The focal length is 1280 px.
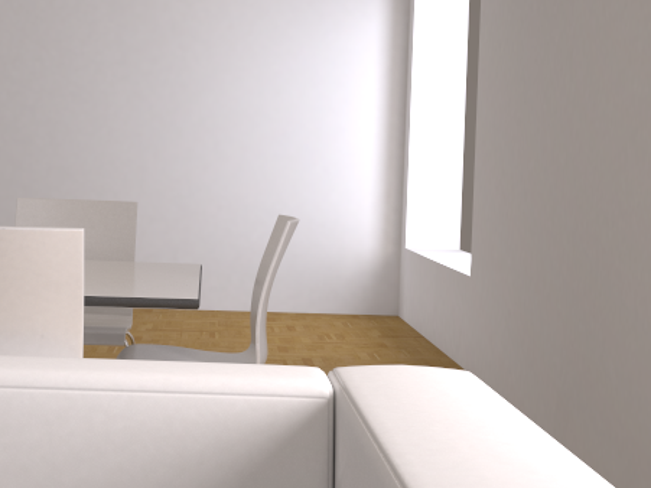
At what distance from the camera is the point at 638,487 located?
429cm

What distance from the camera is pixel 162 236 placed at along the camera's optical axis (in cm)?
942

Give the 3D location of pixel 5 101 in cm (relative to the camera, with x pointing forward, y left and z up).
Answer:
(925, 234, 104)

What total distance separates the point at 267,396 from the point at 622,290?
10.7 ft

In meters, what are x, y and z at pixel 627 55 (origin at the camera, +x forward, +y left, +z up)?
(4.50, -1.06, 0.66)

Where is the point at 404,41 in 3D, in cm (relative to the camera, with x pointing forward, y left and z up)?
(950, -59, 151)

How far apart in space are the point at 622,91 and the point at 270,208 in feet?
16.9

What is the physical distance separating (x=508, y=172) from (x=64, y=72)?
13.9ft

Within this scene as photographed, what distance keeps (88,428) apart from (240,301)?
8.12 m

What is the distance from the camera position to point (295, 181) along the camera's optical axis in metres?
9.49

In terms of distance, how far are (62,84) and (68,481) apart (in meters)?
8.19

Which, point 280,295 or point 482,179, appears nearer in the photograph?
point 482,179

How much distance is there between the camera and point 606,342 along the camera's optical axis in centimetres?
466

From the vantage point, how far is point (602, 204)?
4.74 m

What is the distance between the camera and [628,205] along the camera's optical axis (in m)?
4.45

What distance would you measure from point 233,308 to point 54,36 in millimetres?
2390

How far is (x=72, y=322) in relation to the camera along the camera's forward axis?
3096mm

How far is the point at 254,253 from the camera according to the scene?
9.49 m

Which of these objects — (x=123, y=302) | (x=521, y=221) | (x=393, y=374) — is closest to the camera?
(x=393, y=374)

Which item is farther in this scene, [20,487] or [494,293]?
[494,293]

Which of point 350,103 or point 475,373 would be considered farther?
point 350,103

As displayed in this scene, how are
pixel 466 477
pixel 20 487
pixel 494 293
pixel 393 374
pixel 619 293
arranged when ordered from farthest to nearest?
pixel 494 293 → pixel 619 293 → pixel 393 374 → pixel 20 487 → pixel 466 477

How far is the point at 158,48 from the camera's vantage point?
9.33 meters
